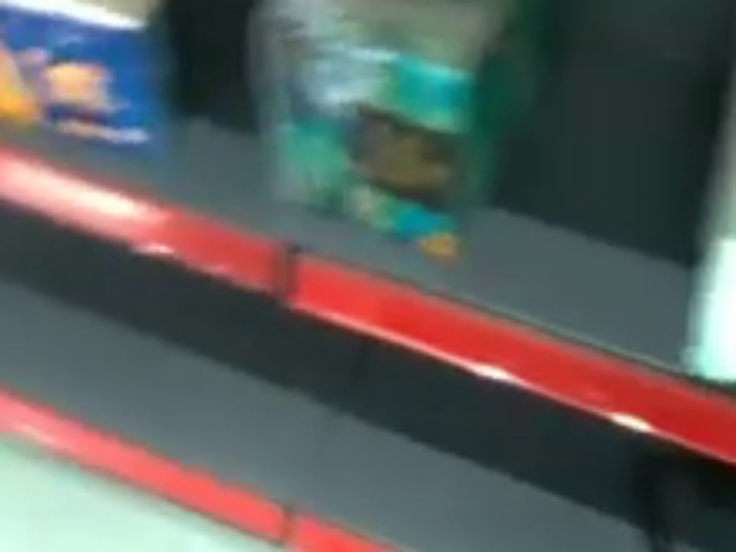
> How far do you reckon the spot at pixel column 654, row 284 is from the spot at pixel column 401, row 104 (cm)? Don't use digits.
Twenty-three centimetres.
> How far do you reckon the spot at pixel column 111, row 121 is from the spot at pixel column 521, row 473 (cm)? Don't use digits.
Fifty-two centimetres.
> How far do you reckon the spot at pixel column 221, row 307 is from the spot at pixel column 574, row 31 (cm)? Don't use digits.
Forty-six centimetres.
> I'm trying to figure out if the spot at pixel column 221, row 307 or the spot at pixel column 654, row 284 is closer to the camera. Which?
The spot at pixel column 654, row 284.
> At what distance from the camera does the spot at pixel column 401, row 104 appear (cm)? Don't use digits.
Sixty-six centimetres.
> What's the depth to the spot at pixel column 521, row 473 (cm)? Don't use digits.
One hundred six centimetres.
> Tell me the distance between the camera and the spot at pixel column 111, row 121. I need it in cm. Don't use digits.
Seventy-seven centimetres.
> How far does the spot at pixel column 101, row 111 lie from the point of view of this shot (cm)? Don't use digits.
Seventy-seven centimetres.
